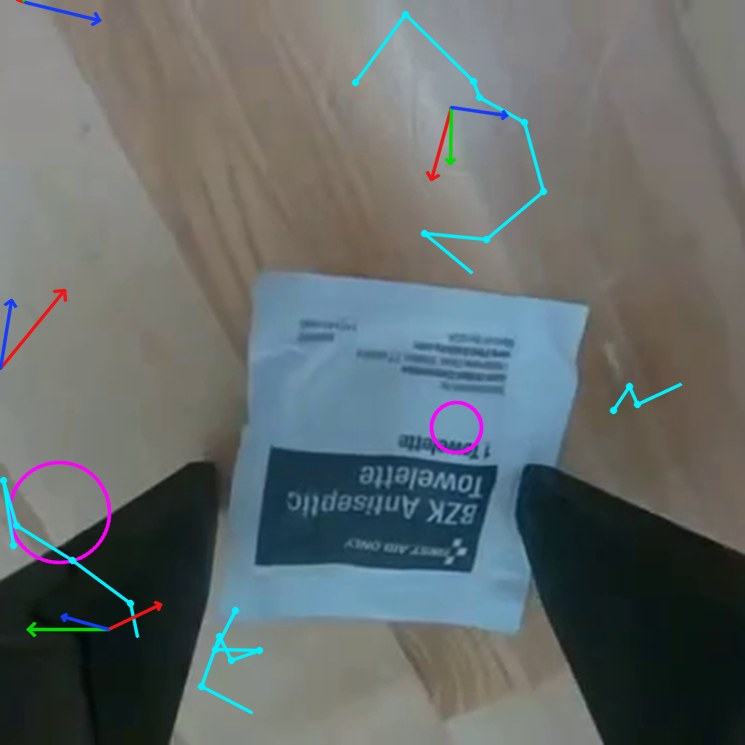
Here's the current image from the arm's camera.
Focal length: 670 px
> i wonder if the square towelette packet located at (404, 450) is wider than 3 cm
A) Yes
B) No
A
